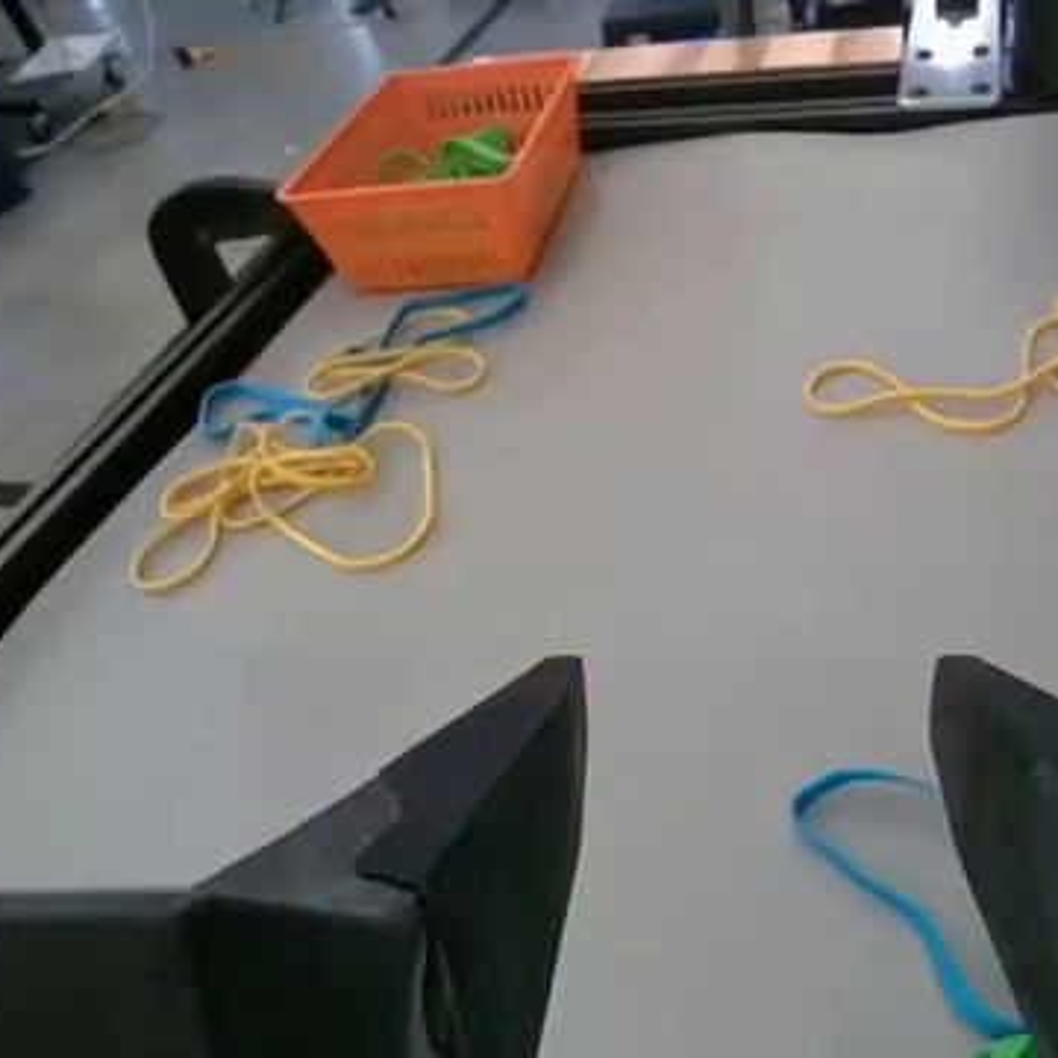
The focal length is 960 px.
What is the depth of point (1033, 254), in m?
0.40
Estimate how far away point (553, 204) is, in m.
0.48
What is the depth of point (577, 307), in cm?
42.5
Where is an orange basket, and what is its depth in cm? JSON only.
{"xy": [442, 233], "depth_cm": 42.6}
